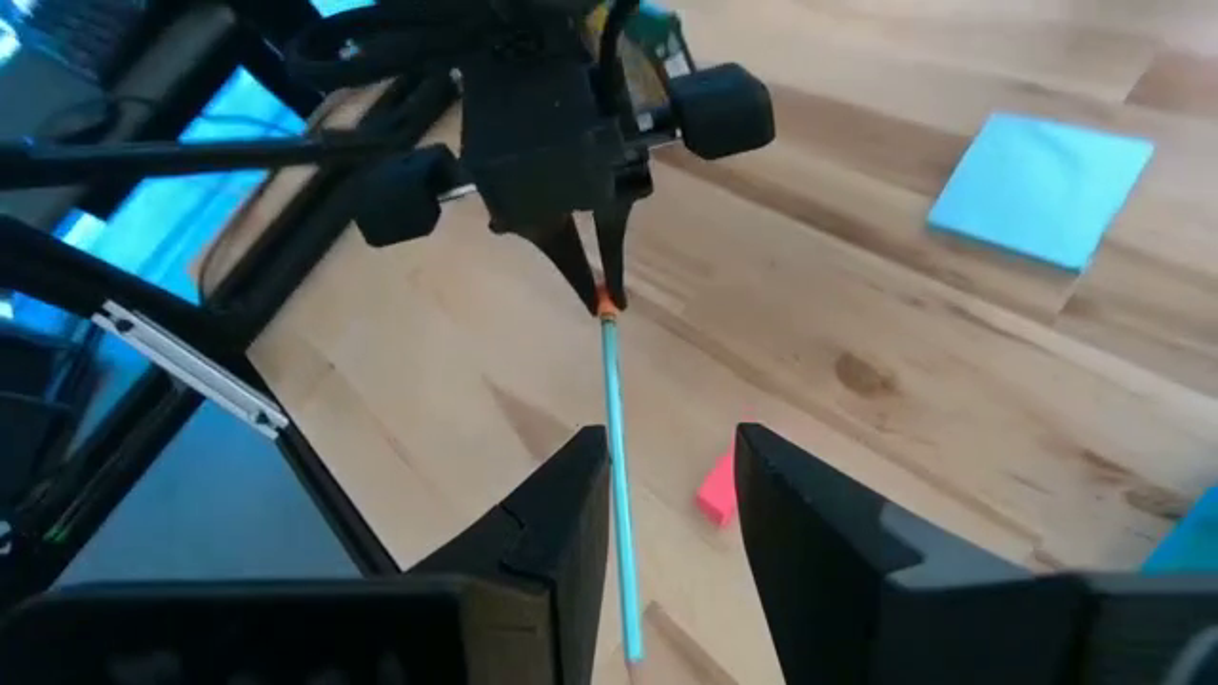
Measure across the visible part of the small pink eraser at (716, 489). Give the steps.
Real size ≈ 3.1 cm
Edge pixels: (716, 463), (716, 524)
Size in pixels = 524 - 463 = 61 px
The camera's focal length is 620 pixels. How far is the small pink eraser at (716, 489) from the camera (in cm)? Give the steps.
Depth = focal length · real size / size in pixels = 620 · 3.1 / 61 = 31.5 cm
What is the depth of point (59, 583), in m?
0.517
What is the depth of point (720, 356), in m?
0.352
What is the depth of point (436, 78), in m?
0.549
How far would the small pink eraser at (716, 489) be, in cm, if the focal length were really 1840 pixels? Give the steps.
Depth = focal length · real size / size in pixels = 1840 · 3.1 / 61 = 93.5 cm
